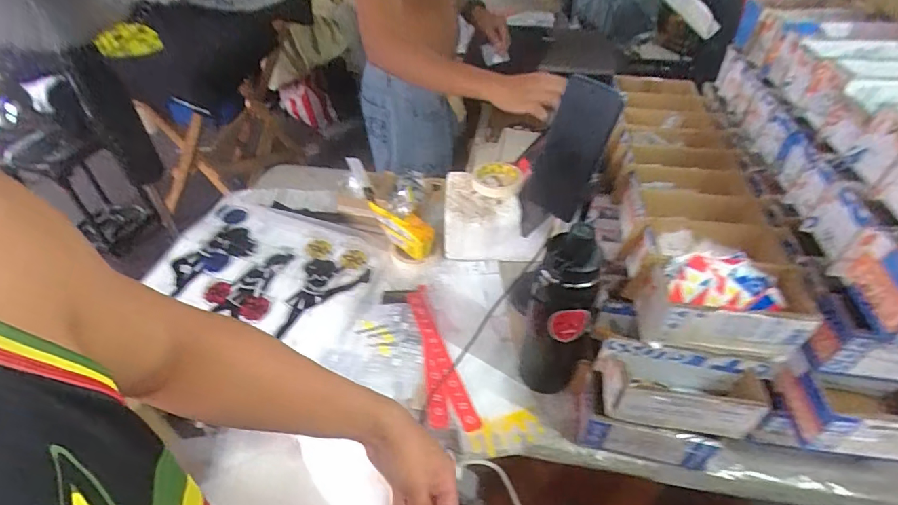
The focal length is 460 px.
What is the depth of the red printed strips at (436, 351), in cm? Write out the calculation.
Edges: (408, 292), (467, 432)
Actual size ≈ 23.5 cm
Size in pixels = √((467 - 408)² + (432 - 292)²) = 152 px
Distance = focal length · actual size / size in pixels = 460 · 23.5 / 152 = 71.1 cm
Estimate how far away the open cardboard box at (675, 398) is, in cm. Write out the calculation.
Edges: (594, 369), (771, 406)
Actual size ≈ 20.9 cm
Size in pixels = √((771 - 594)² + (406 - 369)²) = 181 px
Distance = focal length · actual size / size in pixels = 460 · 20.9 / 181 = 53.1 cm
